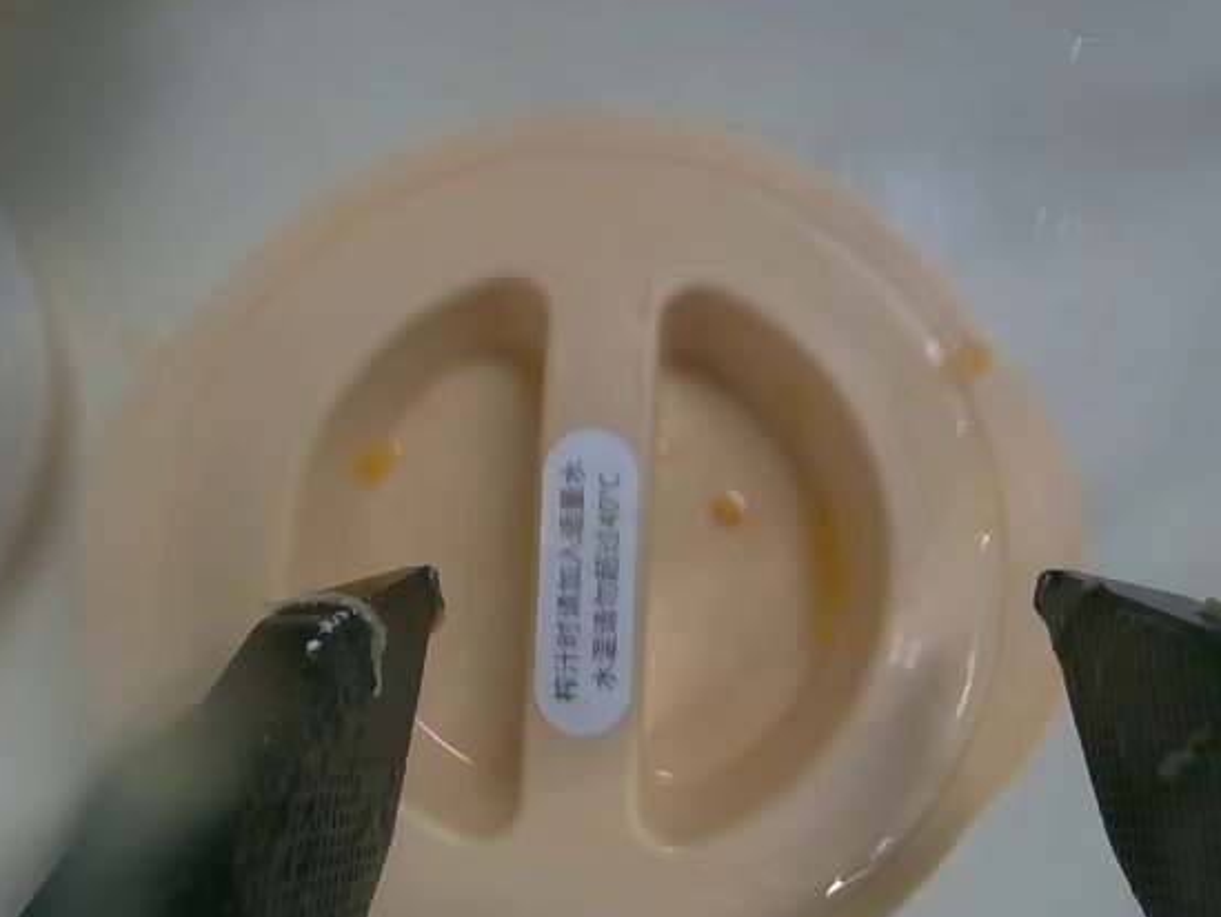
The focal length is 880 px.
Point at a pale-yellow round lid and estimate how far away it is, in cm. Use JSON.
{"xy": [587, 569], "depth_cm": 11.0}
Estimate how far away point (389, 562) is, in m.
0.120
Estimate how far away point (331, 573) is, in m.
0.118
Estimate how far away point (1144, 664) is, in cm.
8.0
